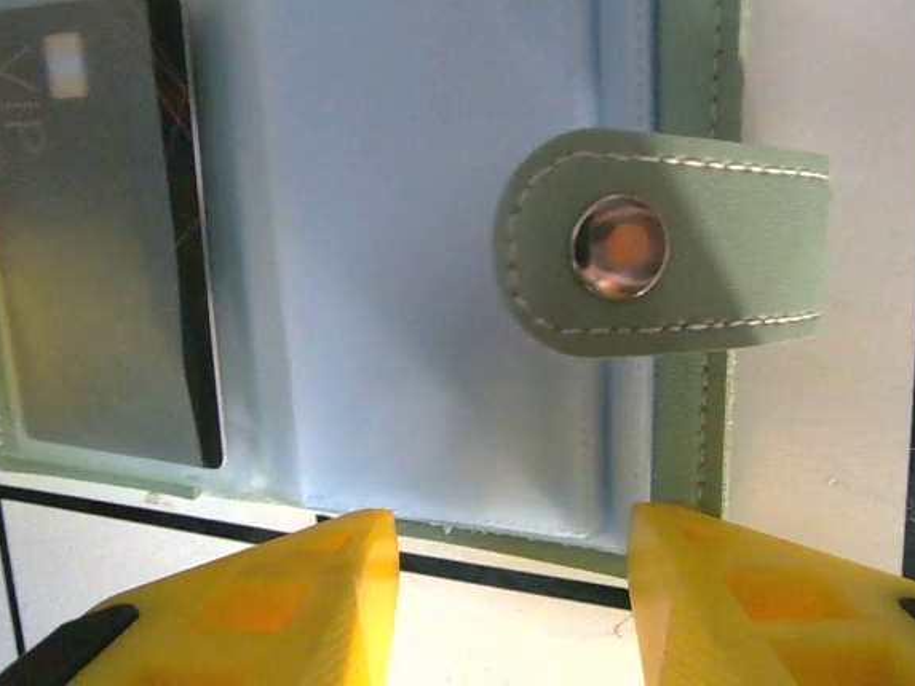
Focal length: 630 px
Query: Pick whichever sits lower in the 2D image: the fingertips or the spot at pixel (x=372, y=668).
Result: the spot at pixel (x=372, y=668)
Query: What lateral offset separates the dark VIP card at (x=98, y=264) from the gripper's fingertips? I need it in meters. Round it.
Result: left 0.08 meters
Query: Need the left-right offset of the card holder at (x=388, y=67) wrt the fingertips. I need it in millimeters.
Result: left 18 millimeters
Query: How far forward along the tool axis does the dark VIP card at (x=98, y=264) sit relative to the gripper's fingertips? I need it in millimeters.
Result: approximately 41 millimeters
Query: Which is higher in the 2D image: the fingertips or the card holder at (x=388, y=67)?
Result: the card holder at (x=388, y=67)
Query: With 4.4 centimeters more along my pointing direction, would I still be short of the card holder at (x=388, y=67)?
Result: no
